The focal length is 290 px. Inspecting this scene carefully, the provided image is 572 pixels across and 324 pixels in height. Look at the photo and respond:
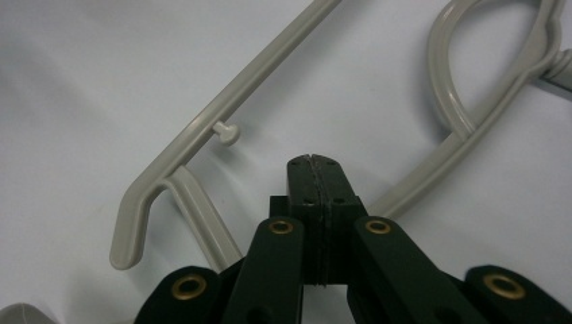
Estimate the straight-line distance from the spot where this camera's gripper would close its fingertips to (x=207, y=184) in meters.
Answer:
0.043

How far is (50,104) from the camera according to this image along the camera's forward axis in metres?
0.150

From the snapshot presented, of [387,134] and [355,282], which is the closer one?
[355,282]

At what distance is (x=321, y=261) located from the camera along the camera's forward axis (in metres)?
0.074

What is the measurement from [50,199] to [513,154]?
0.195m

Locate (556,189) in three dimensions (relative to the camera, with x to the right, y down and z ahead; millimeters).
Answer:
(102, 11, 110)

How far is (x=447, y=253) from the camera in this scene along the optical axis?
0.339ft

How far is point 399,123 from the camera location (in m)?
0.128

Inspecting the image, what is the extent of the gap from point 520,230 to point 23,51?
261 millimetres

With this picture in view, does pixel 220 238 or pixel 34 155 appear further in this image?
pixel 34 155

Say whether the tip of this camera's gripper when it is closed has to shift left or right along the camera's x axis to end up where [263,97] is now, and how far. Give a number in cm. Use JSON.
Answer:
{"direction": "left", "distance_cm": 1.9}

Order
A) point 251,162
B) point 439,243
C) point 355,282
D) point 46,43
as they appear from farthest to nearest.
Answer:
point 46,43 > point 251,162 > point 439,243 > point 355,282

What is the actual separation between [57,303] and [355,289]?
0.109 meters

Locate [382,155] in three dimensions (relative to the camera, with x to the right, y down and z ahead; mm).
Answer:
(40, -2, 122)

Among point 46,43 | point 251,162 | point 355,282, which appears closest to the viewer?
point 355,282

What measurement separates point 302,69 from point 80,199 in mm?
117

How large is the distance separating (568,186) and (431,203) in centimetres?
5.2

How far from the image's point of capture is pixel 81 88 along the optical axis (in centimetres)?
15.4

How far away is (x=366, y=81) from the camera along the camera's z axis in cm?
14.0

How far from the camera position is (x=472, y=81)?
135 mm

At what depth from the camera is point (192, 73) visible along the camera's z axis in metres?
0.152

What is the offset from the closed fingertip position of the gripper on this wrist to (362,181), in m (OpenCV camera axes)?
(0.022, 0.001, 0.005)

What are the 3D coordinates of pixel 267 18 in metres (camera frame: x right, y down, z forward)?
(-0.010, -0.082, 0.166)

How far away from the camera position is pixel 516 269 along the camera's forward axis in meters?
0.099

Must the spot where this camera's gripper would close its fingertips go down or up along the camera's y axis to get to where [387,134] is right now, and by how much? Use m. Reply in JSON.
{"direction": "up", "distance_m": 0.018}

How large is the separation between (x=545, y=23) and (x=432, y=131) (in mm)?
90
